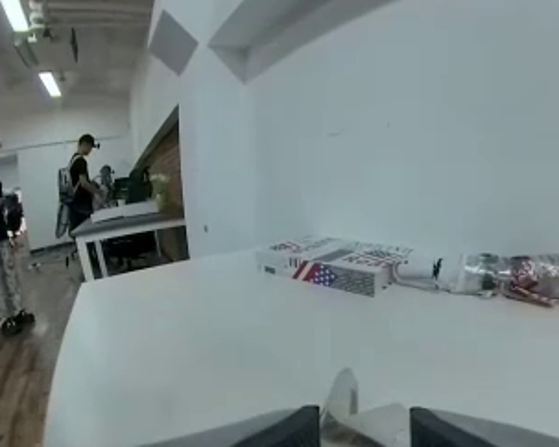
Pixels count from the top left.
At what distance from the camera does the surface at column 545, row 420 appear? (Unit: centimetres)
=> About 10.9 centimetres.
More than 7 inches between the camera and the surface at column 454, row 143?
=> yes
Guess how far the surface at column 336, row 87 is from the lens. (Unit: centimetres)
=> It's 71.4 centimetres away.
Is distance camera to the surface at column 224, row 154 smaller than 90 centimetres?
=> no
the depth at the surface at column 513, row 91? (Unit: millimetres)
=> Close to 337 millimetres.
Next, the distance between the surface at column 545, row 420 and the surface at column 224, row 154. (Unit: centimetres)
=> I get 124.8 centimetres.
